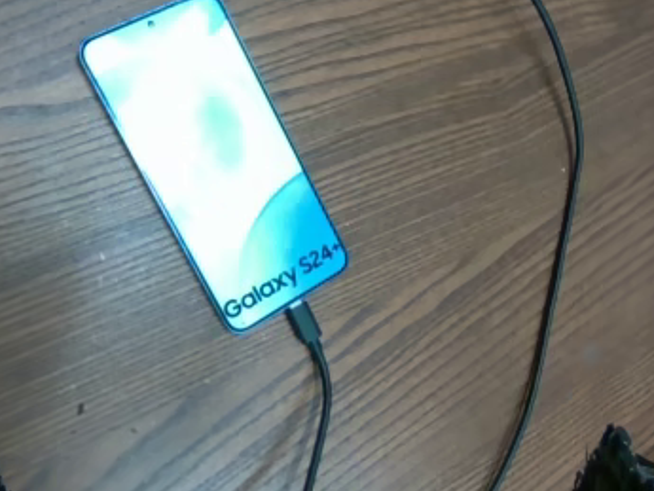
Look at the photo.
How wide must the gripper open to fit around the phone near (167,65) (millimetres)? 72mm
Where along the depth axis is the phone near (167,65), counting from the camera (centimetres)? 29.4cm
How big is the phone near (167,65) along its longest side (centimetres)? 15.7cm
